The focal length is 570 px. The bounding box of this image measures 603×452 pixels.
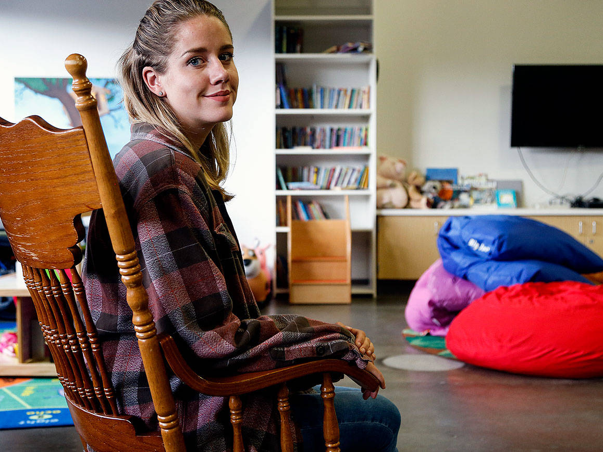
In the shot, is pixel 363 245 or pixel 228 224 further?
pixel 363 245

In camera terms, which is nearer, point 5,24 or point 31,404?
point 31,404

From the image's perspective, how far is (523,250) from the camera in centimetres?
325

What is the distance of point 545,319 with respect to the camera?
2.64 metres

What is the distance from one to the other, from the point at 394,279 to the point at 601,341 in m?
3.01

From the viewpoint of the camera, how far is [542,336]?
2612mm

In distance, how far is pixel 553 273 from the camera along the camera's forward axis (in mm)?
3124

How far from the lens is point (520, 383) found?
263cm

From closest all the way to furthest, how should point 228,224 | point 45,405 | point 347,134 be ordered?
point 228,224 < point 45,405 < point 347,134

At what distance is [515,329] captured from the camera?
267 centimetres

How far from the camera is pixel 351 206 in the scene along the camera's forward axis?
17.4ft

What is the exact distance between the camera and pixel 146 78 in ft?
3.35

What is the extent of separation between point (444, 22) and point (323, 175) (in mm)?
1998

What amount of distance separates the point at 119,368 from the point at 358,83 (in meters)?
4.64

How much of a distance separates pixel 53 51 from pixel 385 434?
4.85 metres

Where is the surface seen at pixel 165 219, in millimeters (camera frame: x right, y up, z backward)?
(-198, 10, -832)

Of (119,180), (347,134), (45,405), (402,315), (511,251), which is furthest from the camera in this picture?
(347,134)

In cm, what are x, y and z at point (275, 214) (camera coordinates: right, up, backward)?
(-22, 10, -499)

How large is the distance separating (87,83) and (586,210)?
5327mm

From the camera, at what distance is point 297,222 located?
4.90 metres

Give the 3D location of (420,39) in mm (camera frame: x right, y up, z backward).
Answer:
(1164, 1830, -5615)

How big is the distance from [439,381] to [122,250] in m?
2.20

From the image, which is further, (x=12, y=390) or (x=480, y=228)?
(x=480, y=228)
